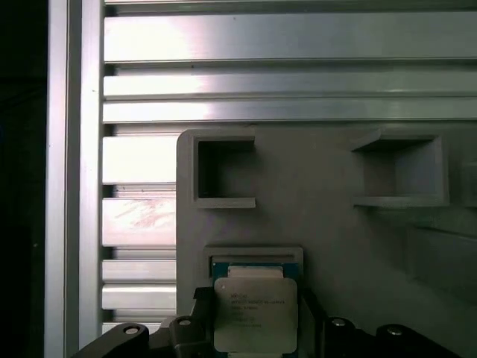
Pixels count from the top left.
Q: is the grey moulded holder block at column 405, row 163 over 9 cm wide
A: No
